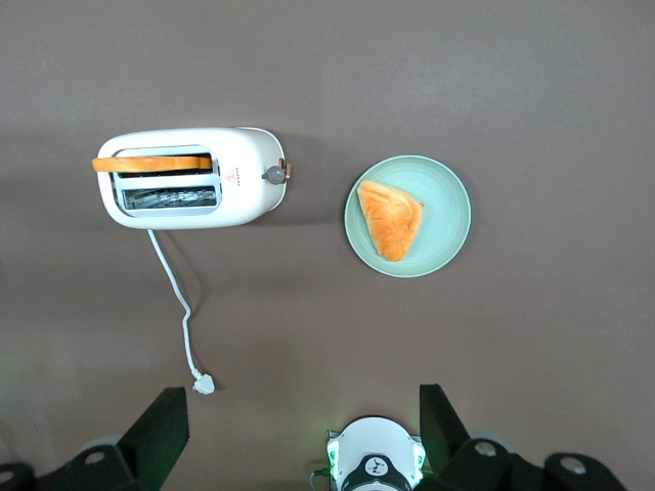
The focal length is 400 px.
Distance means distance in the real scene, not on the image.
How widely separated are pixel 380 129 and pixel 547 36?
27.2 cm

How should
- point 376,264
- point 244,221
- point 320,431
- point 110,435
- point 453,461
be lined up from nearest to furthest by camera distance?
point 453,461 → point 244,221 → point 376,264 → point 320,431 → point 110,435

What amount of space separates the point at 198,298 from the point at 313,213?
0.271 m

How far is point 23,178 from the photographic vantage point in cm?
70.1

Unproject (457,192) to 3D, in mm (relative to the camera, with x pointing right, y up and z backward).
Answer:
(200, 85, -624)

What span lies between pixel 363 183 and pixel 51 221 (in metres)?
0.575

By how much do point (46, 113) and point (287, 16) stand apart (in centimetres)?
44.3

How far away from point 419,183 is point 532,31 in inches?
10.64

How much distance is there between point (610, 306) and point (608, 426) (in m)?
0.237

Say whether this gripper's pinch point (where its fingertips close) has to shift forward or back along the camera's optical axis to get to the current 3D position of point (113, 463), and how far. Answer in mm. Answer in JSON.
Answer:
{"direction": "back", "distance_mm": 63}

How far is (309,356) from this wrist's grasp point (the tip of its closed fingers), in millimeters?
601

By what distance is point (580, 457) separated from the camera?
90 mm

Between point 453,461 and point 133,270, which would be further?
point 133,270

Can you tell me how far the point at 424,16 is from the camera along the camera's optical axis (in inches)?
22.77

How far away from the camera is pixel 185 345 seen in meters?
0.752

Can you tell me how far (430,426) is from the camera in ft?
0.406

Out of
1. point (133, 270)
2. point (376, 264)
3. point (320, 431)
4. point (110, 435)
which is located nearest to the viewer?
point (376, 264)

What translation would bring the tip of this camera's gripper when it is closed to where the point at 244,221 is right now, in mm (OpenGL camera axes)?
(-107, 87, -374)

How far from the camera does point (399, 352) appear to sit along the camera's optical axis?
0.716 metres

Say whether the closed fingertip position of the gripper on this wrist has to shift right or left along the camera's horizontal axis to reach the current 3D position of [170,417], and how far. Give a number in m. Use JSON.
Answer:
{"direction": "left", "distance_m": 0.041}

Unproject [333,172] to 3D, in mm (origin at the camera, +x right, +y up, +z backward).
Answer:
(2, 122, -647)

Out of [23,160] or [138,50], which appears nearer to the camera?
[138,50]

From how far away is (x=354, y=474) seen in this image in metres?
0.669

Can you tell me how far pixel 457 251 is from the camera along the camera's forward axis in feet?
2.104

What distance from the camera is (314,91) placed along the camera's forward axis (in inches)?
24.35

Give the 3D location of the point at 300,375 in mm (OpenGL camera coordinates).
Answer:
(-59, -246, -748)

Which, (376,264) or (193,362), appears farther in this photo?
(193,362)
